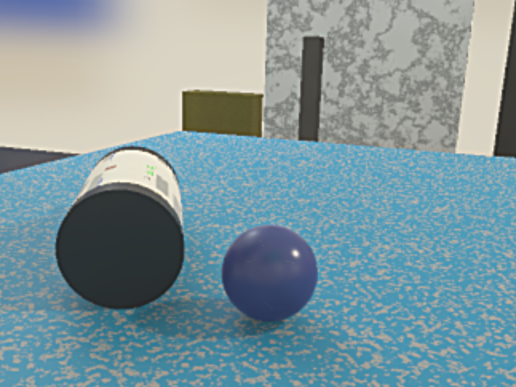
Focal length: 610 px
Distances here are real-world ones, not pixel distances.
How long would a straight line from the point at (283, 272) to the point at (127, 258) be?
roughly 7.3 cm
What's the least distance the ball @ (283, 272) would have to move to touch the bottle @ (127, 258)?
roughly 1.8 cm
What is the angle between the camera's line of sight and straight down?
roughly 77°
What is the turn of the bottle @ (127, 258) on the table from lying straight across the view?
roughly 82°
